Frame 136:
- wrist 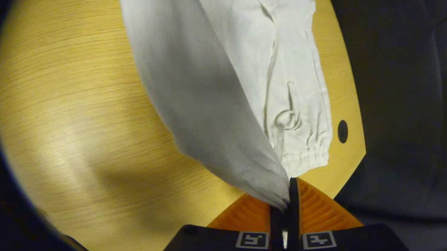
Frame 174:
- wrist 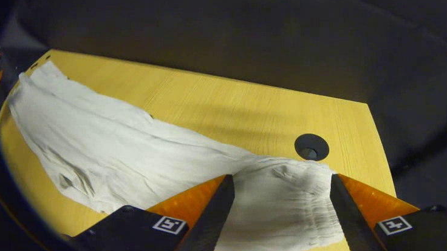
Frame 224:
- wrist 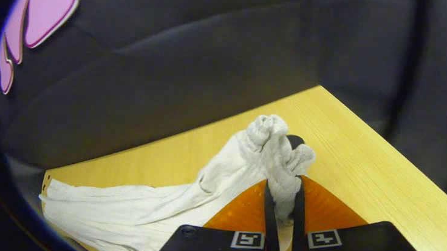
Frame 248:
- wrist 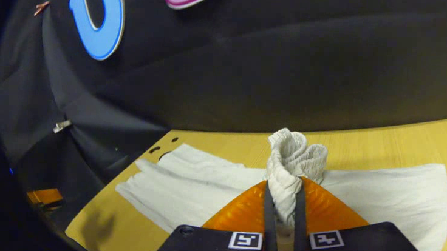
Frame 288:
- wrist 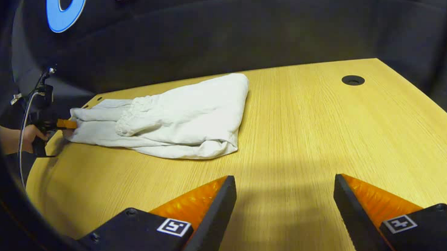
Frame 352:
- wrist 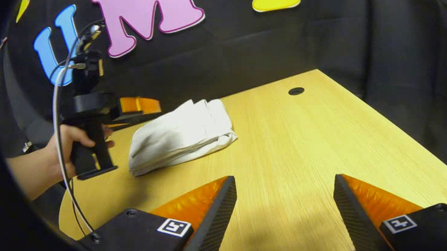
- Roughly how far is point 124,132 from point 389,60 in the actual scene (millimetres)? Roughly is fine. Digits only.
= 1159
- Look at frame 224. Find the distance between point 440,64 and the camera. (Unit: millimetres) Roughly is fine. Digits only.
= 186
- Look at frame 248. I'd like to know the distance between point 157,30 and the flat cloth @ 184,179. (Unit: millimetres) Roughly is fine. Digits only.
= 334
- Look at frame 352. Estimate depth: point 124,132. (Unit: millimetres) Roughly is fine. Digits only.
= 826
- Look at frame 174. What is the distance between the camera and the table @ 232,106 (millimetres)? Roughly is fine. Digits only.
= 341
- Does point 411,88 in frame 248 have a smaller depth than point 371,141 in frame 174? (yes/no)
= yes
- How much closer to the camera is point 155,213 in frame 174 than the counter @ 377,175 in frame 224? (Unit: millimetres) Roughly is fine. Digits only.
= 89
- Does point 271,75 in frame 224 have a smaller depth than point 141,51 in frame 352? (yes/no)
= yes
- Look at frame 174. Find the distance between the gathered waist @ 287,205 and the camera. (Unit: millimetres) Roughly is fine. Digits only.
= 200
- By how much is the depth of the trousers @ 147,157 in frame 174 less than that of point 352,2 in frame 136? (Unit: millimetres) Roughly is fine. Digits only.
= 52
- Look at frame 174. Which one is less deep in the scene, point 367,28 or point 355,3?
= point 355,3
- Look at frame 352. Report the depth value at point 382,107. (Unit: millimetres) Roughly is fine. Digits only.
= 610
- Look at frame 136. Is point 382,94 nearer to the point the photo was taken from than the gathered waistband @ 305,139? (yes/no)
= no
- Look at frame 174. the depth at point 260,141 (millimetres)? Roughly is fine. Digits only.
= 288
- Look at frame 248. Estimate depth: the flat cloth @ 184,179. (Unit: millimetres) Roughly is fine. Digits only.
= 409
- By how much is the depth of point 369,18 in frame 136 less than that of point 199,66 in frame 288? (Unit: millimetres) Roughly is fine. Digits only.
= 263
